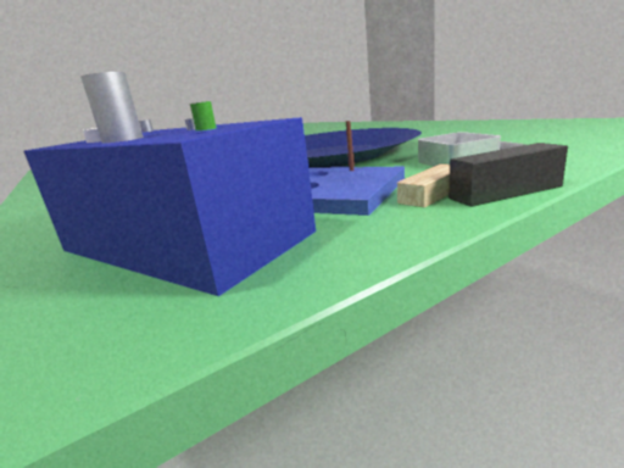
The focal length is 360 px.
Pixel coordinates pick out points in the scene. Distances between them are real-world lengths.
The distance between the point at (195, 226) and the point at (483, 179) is 192 millimetres.
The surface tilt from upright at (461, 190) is 0 degrees.
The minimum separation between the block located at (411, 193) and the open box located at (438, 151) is 51 millimetres.
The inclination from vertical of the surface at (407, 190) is 1 degree.
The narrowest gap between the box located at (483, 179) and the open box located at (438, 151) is 74 millimetres.
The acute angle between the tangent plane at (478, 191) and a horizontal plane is 90 degrees.
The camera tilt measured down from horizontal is 21 degrees.
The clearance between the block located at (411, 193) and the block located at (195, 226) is 76 millimetres.
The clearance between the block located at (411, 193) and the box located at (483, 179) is 5 millimetres.
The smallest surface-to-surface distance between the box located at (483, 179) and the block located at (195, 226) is 108 millimetres.
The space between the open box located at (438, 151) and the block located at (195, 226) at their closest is 187 millimetres.
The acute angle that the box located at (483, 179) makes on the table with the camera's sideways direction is 16 degrees.
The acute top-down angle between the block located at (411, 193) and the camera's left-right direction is 43 degrees.
